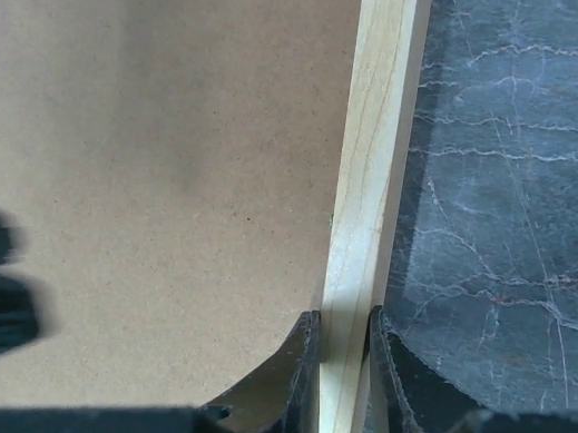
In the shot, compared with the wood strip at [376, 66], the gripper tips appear lower.
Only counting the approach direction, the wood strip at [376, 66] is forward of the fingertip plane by 0.05 m.
